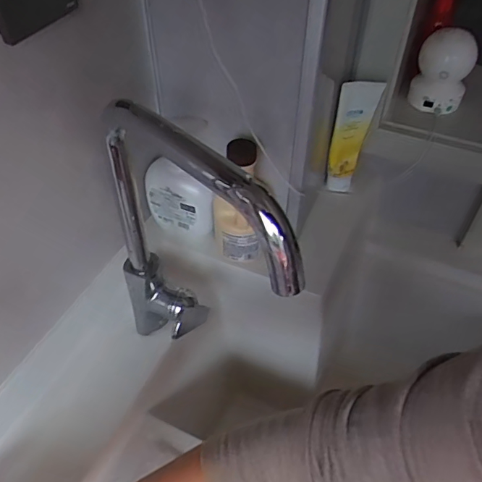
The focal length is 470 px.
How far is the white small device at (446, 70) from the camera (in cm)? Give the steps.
Edge pixels: (456, 27), (431, 113)
True size ≈ 13.5 cm
Apparent size = √((456 − 431)² + (113 − 27)²) = 90 px
Distance = focal length × true size / apparent size = 470 × 13.5 / 90 = 70.5 cm
